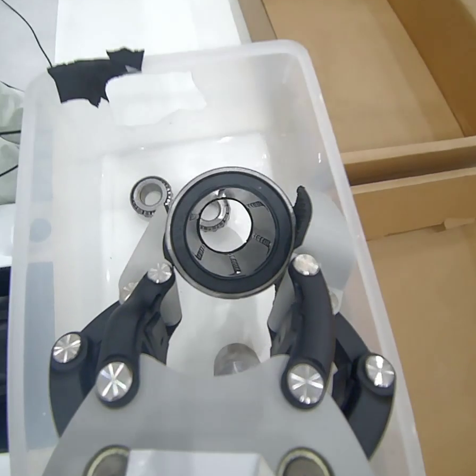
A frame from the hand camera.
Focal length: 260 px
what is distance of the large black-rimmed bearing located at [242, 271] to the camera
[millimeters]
Looks like 104 mm.

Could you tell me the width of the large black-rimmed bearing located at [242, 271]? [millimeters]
The large black-rimmed bearing located at [242, 271]: about 51 mm.

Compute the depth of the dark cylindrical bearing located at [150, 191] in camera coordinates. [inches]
Close to 9.3 in.

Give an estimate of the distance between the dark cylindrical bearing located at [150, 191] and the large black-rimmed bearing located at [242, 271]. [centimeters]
Roughly 15.8 cm in a straight line.

